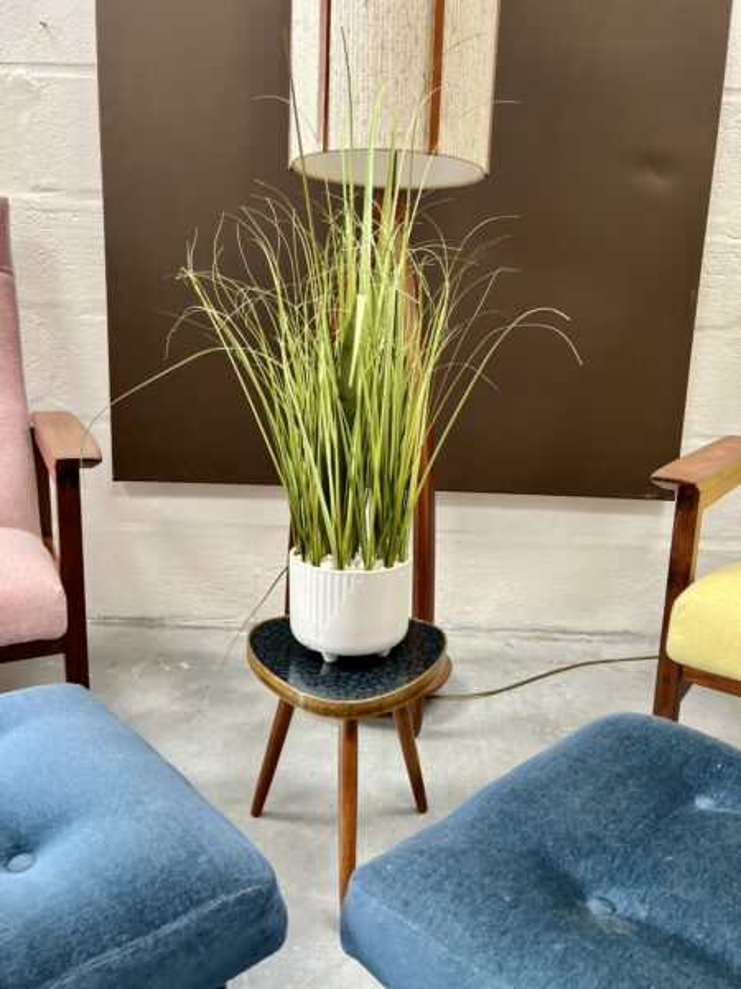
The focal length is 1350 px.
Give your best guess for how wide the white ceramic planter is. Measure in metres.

0.18 m

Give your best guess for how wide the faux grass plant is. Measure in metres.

0.61 m

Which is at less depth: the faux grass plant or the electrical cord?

The faux grass plant

